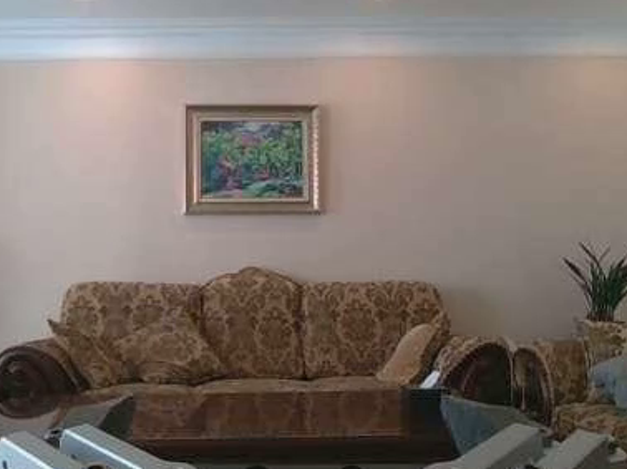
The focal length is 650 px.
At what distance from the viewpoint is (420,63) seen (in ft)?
13.127

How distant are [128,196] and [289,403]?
2.013 meters

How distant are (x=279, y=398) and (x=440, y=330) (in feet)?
3.367

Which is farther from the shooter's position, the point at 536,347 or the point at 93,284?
the point at 93,284

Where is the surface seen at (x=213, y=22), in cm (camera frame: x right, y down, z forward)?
(-60.1, -125.7, 385.7)

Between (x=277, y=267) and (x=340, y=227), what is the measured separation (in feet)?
1.440

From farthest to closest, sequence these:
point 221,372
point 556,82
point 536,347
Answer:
point 556,82
point 221,372
point 536,347

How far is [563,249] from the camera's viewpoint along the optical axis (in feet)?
13.060

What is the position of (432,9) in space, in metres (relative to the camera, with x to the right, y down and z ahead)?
(0.678, -1.306, 3.880)

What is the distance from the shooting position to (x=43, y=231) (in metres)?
3.666

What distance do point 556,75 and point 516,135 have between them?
449mm

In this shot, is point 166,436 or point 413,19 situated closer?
point 166,436

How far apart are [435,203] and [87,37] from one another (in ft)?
7.505

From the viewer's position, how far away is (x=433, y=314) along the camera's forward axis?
350.8cm

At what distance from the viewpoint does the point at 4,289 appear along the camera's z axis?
11.837 ft

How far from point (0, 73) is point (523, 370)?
327.1 cm

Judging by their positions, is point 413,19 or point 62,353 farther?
point 413,19

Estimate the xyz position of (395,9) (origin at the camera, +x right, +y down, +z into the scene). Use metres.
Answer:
(0.466, -1.303, 3.855)

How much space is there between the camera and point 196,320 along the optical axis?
11.171 ft

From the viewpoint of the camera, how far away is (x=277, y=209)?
12.535 feet

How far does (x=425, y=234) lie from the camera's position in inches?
153.67

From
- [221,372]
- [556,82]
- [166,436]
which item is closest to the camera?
[166,436]

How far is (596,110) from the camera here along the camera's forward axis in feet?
13.419
